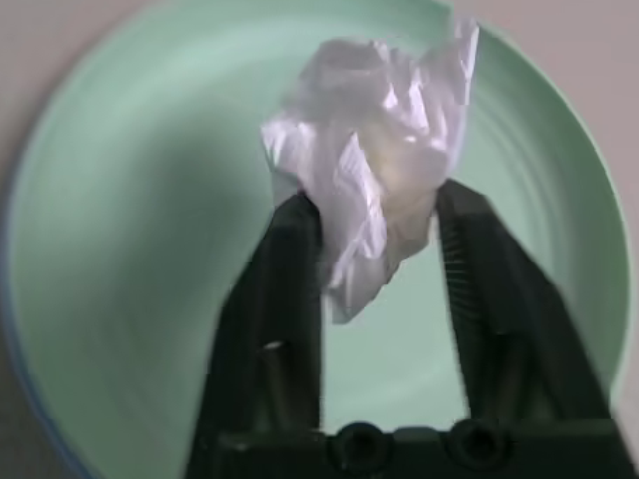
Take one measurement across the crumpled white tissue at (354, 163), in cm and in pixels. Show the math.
Real size ≈ 4.0 cm
Edge pixels: (266, 151), (448, 177)
Apparent size = sqrt((448 - 266)^2 + (177 - 151)^2) = 184 px
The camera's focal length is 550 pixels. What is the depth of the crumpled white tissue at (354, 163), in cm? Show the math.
Distance from the camera = focal length * real size / apparent size = 550 * 4.0 / 184 = 12.0 cm
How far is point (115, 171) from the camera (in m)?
0.180
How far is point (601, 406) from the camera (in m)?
0.068
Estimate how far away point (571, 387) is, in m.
0.071
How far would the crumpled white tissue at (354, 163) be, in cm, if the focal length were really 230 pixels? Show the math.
Distance from the camera = focal length * real size / apparent size = 230 * 4.0 / 184 = 5.0 cm
